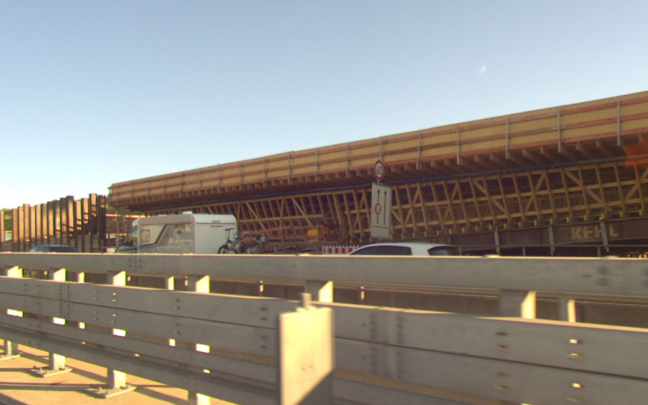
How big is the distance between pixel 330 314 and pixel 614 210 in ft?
47.2

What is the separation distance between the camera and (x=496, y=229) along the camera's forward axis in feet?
72.4

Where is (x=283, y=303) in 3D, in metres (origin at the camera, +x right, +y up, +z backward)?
(-0.79, -1.95, -10.83)

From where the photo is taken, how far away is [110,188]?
37.9m

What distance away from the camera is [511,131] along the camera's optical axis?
63.1ft

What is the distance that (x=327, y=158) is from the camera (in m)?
24.9

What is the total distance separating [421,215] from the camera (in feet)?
89.0

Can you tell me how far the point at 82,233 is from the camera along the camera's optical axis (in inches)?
1601

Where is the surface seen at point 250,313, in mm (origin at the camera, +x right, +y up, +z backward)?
(-1399, -2057, -10488)

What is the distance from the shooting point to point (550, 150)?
1904 cm

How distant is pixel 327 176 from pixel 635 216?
483 inches

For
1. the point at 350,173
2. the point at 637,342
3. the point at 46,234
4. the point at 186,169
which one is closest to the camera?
the point at 637,342

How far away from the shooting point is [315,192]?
27.7m

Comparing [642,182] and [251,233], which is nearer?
[642,182]

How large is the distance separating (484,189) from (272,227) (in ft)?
37.3

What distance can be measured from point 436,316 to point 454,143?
1313 cm

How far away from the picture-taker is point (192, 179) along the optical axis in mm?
31651

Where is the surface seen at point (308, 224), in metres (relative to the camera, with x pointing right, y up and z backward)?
(-0.82, -1.13, -28.69)

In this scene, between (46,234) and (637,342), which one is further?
(46,234)

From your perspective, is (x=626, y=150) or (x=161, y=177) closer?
(x=626, y=150)

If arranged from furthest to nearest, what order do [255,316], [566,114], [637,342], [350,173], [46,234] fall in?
[46,234]
[350,173]
[566,114]
[255,316]
[637,342]

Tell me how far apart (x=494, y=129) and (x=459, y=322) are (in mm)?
12877

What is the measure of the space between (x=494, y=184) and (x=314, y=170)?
8.08 meters
